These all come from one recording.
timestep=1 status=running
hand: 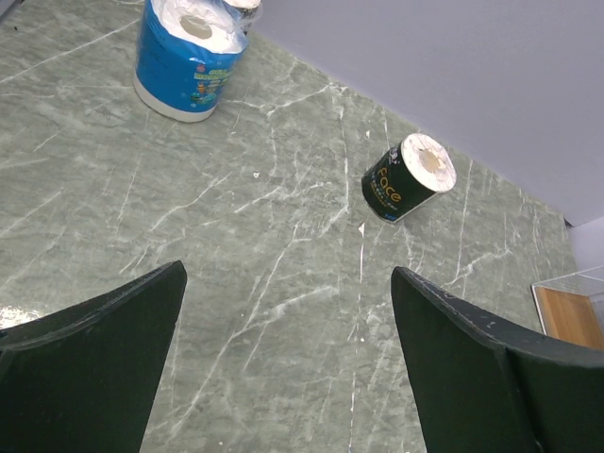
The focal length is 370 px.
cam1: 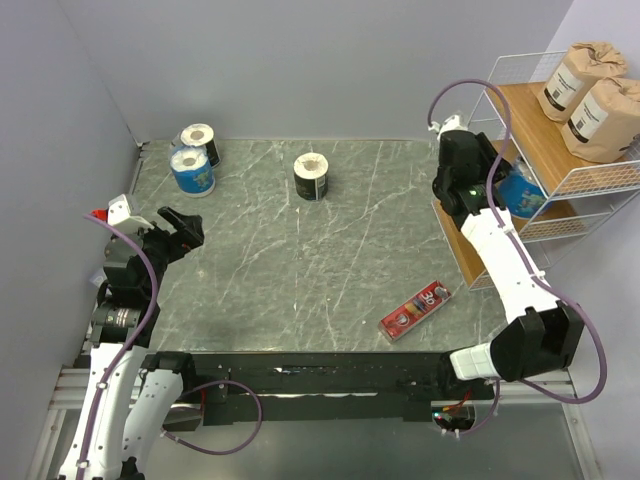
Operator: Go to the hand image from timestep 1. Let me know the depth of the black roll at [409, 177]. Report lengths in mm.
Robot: 504 millimeters
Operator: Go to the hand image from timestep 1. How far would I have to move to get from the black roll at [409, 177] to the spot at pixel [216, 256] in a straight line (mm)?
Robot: 277 millimeters
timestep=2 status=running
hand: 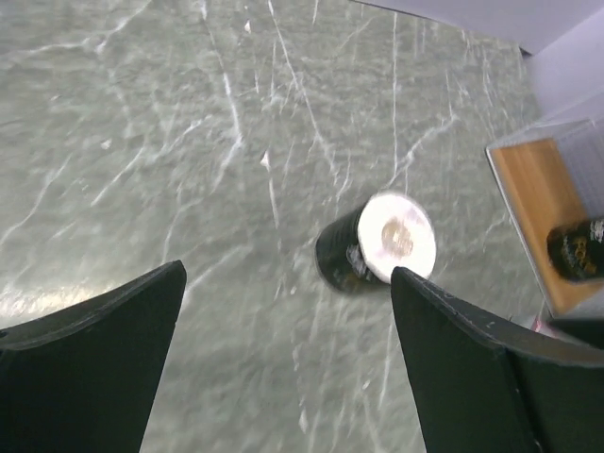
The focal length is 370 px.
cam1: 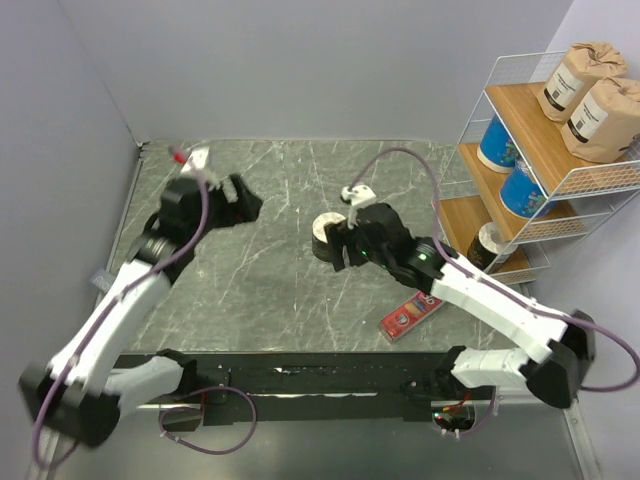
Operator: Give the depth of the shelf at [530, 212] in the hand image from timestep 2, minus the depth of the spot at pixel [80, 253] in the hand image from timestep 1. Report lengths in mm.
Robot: 264 millimeters
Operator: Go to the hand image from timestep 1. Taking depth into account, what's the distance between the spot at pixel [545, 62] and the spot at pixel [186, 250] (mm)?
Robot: 630 millimeters
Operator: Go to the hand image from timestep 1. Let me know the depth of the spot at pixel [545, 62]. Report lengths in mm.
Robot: 595 millimeters
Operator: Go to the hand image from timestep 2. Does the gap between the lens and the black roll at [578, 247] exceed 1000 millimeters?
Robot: no
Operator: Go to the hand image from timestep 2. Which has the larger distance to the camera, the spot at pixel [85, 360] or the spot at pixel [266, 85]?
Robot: the spot at pixel [266, 85]
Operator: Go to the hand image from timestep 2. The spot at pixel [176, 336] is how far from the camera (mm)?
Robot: 368 millimeters
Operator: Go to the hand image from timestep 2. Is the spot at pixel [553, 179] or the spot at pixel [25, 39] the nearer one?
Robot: the spot at pixel [25, 39]
